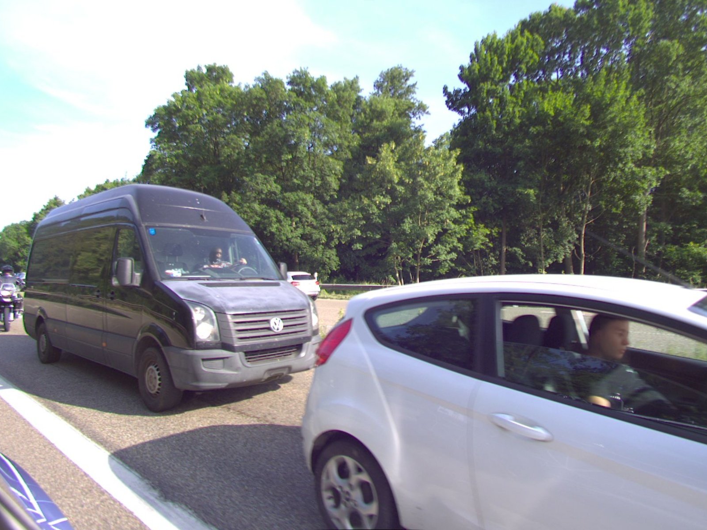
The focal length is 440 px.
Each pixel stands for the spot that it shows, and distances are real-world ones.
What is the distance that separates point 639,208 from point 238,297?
40500 millimetres

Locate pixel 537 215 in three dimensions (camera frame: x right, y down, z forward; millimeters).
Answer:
(13511, -3532, 31784)

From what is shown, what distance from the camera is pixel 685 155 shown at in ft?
111

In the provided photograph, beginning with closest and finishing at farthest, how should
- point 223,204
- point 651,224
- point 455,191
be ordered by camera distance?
1. point 223,204
2. point 455,191
3. point 651,224

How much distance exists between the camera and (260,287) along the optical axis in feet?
17.1

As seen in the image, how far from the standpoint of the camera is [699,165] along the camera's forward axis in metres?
35.7

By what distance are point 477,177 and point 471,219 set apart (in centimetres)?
289

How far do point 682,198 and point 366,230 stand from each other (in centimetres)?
3317

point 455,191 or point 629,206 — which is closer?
point 455,191

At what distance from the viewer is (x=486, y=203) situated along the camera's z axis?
113ft

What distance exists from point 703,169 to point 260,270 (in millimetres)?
41141

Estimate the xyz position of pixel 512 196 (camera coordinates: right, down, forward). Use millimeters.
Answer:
(11460, -4792, 31256)

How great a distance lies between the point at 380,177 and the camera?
84.0 feet

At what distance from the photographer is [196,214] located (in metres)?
5.99

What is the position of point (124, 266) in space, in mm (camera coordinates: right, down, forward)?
(-2553, 16, 5035)

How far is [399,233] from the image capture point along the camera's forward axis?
25.8 metres

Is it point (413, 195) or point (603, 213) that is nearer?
point (413, 195)

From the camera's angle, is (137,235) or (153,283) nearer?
(153,283)

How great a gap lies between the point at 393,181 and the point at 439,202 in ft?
9.83

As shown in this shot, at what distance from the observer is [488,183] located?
30715 mm

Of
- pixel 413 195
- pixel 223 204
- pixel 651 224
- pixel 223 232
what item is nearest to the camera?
pixel 223 232

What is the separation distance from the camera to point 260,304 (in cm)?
488

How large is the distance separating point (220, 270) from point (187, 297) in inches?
33.7
